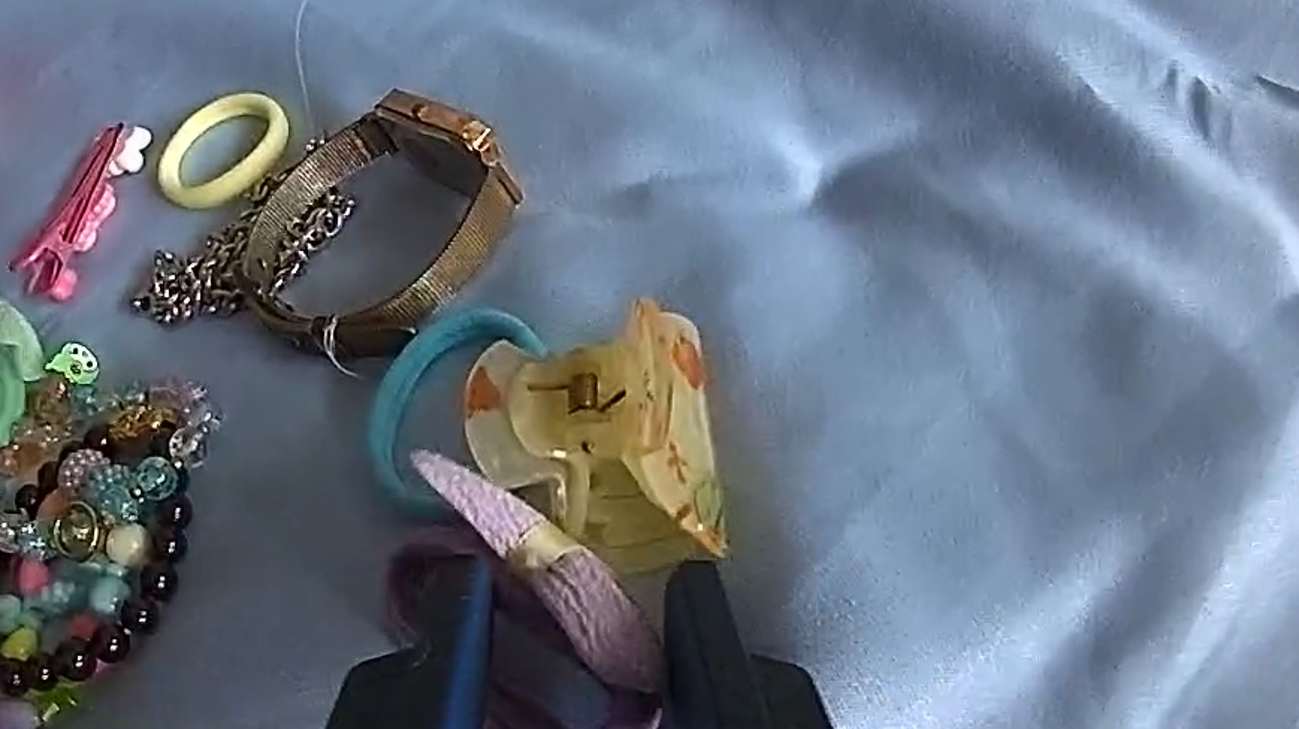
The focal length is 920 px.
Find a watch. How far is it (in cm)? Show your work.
Position in the image: (455, 147)
Edges: (272, 331), (482, 121)
Apparent span = sqrt((482 - 272)^2 + (331 - 121)^2) = 297 px
Actual span: about 6.1 cm
Depth = focal length * actual span / apparent span = 920 * 6.1 / 297 = 18.9 cm
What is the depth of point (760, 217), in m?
0.175
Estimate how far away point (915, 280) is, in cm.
15.6
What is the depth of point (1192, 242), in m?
0.142
